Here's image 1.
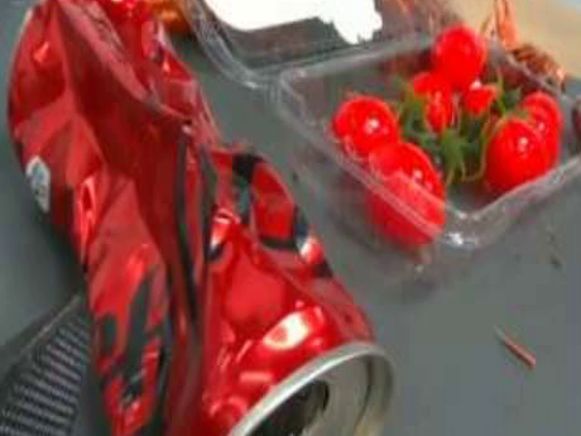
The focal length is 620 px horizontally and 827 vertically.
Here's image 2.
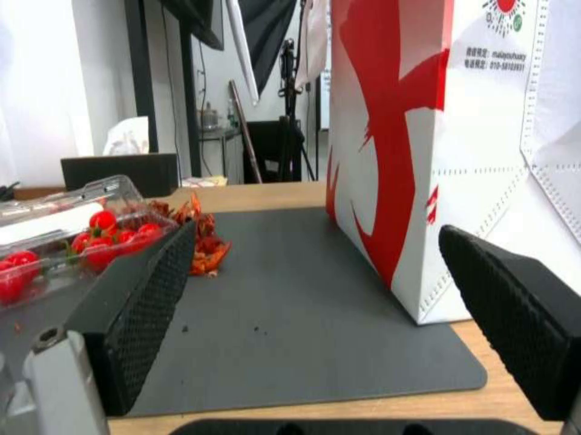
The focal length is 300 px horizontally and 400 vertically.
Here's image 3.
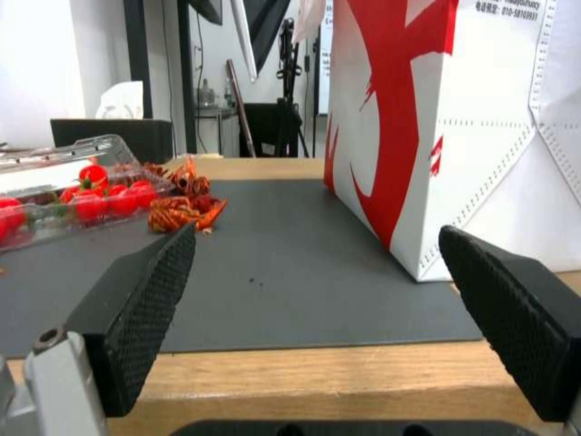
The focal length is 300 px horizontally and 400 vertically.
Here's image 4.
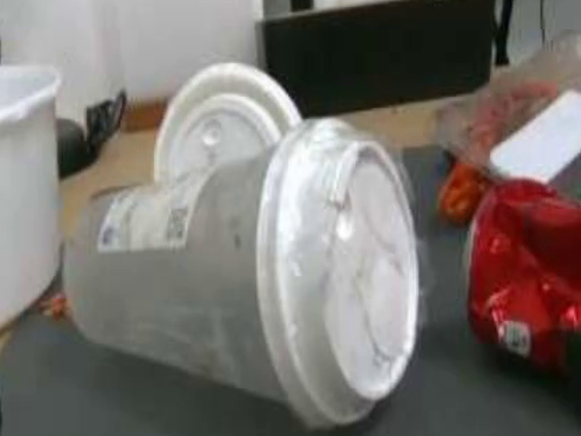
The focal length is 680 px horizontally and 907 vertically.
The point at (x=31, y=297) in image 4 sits 378mm from the camera.
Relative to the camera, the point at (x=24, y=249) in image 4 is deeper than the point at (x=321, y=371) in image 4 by 138mm.
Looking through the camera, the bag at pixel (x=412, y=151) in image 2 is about 234mm away.
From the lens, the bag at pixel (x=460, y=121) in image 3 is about 212mm away.
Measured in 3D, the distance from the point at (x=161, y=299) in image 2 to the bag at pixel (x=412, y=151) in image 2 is 208mm.
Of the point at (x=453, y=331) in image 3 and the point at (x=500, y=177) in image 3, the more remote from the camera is the point at (x=500, y=177) in image 3.
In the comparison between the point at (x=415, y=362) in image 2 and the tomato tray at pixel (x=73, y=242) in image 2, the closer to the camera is the point at (x=415, y=362) in image 2.
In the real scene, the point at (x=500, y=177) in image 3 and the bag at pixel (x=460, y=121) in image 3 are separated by 52mm, point to point.
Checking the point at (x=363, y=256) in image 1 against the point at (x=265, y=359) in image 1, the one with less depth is the point at (x=265, y=359) in image 1.
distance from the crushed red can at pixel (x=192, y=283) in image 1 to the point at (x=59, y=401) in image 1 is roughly 30mm
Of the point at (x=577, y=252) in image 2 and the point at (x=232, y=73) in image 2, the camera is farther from the point at (x=232, y=73) in image 2.
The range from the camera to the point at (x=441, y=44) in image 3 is 200mm.
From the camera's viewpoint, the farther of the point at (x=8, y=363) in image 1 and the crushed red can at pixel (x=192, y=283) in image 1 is the crushed red can at pixel (x=192, y=283) in image 1.
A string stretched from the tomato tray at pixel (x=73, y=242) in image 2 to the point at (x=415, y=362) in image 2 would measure 401mm.
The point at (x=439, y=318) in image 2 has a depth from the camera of 240mm.
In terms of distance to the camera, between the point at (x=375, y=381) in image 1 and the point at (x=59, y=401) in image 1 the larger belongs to the point at (x=375, y=381) in image 1.
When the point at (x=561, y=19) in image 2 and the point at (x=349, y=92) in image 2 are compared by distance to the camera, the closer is the point at (x=561, y=19) in image 2.
